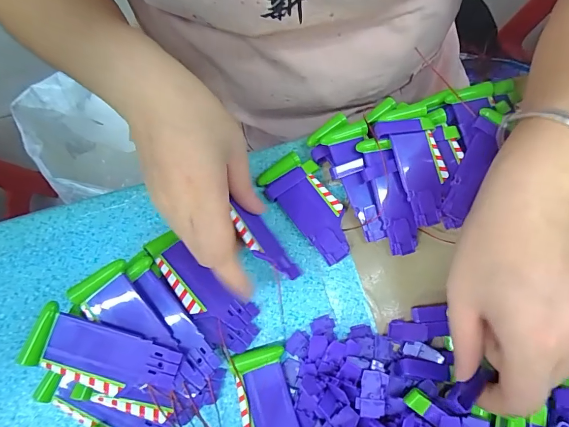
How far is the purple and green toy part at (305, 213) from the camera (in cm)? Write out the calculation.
Edge pixels: (268, 167), (348, 254)
True size ≈ 9.3 cm
Size in the image = √((348 − 268)² + (254 − 167)²) = 118 px
Focal length ≈ 370 px
Distance = focal length × true size ÷ size in the image = 370 × 9.3 ÷ 118 = 29.2 cm
